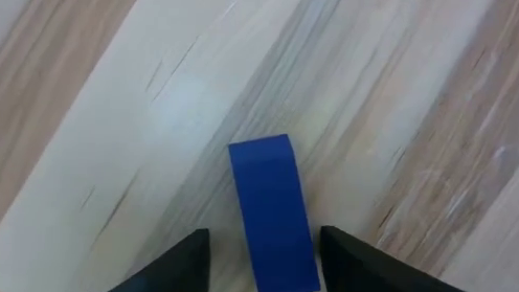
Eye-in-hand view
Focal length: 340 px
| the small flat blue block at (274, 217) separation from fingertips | 0.5 in |
